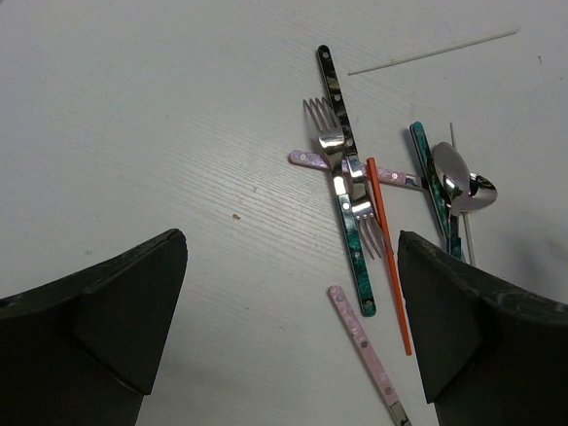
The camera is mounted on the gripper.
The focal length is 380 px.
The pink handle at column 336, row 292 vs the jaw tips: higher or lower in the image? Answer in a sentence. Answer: The pink handle at column 336, row 292 is lower in the image.
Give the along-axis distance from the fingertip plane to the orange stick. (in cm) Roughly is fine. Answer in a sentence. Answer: The approach depth from the fingertips to the orange stick is about 16 cm.
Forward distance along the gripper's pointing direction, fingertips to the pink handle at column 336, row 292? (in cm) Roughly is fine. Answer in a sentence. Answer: For the fingertips to be even with the pink handle at column 336, row 292, the arm must advance 7 cm.
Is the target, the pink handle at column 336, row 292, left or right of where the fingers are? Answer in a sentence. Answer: Horizontally, the pink handle at column 336, row 292 is offset from the gripper to the right.
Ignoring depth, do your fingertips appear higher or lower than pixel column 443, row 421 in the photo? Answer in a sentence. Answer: In the photo, the fingertips appear higher than pixel column 443, row 421.
